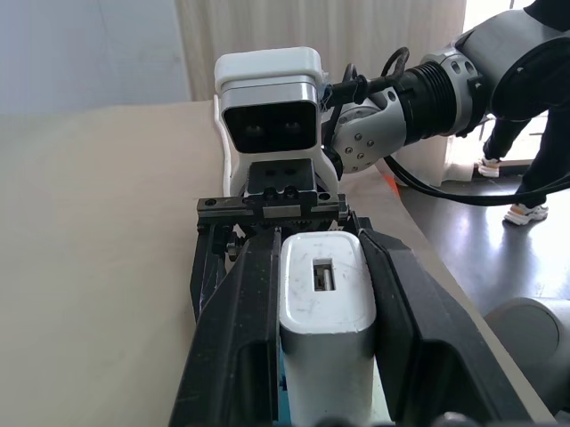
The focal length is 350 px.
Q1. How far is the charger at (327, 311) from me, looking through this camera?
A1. 7.5cm or so.

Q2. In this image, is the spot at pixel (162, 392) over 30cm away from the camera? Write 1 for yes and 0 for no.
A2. 0

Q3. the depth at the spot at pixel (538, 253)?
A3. The depth is 136.7cm.

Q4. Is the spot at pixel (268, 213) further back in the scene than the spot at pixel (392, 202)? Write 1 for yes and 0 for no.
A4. 0

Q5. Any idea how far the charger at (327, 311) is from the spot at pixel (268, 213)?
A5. They're about 10.1cm apart.

